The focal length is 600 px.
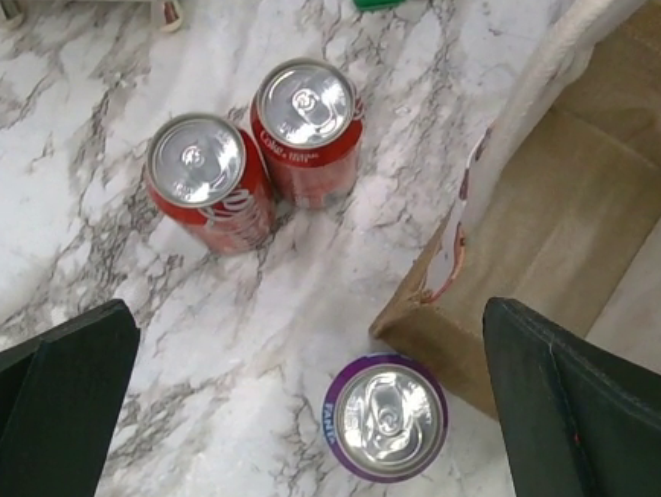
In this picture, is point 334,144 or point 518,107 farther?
point 334,144

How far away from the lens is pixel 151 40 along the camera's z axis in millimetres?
460

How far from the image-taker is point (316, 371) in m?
0.41

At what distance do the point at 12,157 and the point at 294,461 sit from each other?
30.1 centimetres

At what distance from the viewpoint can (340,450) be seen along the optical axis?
0.965 feet

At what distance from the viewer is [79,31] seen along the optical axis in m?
0.46

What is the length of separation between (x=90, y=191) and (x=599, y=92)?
35.8 centimetres

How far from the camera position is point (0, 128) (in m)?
0.45

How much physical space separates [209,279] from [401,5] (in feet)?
0.85

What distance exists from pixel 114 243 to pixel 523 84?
1.050 ft

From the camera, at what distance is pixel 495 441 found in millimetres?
402

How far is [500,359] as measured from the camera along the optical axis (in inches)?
5.33

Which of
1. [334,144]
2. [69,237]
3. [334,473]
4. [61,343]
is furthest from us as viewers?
[69,237]

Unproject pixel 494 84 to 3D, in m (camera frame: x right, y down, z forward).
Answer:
(0.125, -0.125, 0.451)

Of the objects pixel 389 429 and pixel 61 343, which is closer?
pixel 61 343

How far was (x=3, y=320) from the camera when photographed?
1.378 feet

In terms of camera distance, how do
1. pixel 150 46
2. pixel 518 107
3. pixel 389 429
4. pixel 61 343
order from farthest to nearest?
pixel 150 46
pixel 389 429
pixel 518 107
pixel 61 343

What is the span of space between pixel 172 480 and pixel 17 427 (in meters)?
0.33

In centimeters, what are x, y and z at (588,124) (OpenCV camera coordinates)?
(18.5, -8.9, 42.3)

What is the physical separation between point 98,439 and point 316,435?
0.29 m

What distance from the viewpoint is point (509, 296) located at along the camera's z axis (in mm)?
419

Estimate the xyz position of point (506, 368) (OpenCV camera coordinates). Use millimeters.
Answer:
(39, 26, 131)

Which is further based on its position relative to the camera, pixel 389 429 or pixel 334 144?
pixel 334 144
